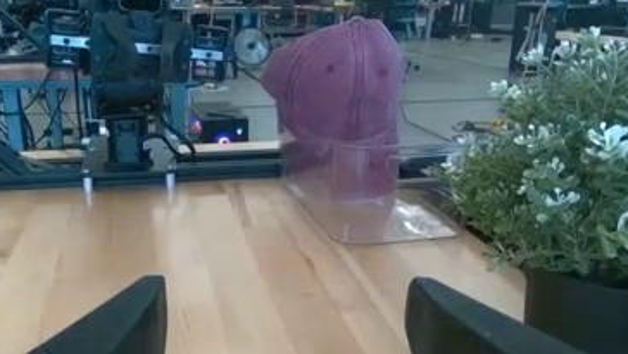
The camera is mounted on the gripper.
Prompt: Which one is less deep in the scene, the surface at (608, 206) or the surface at (90, 42)?
Response: surface at (608, 206)

Prompt: Which is more close to camera, the surface at (142, 132) or the surface at (178, 330)?
Response: surface at (178, 330)

Prompt: Compare the surface at (620, 0) with the surface at (200, 308): which one is closer to the camera?
Response: surface at (200, 308)

Prompt: how far away is the surface at (597, 130) from the camera in this shot
[centimeters] Number only.
Response: 32.2

Prompt: distance from the surface at (597, 130) to the surface at (90, 42)? [centimeters] Number only.
Response: 43.6

